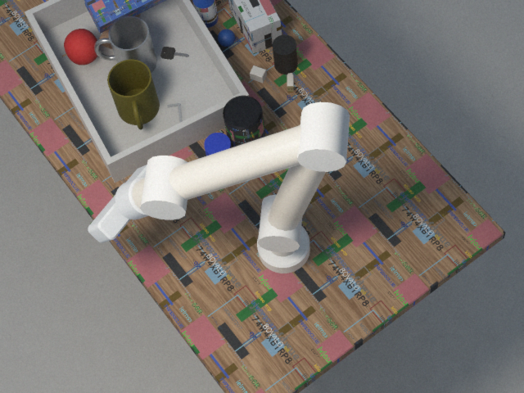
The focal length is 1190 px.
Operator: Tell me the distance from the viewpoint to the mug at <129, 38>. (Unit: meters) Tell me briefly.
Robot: About 2.39 m from the camera.
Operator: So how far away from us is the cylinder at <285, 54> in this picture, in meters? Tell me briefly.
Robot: Somewhere near 2.31 m.
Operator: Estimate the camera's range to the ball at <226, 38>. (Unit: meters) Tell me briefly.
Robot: It's roughly 2.38 m from the lens.
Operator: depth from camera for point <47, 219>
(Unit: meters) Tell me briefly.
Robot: I'd say 2.96 m.
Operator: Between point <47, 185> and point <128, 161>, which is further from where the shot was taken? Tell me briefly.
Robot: The more distant is point <47, 185>.
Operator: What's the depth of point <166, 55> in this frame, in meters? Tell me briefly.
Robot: Close to 2.40 m.
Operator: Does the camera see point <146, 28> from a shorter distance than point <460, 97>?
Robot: Yes.
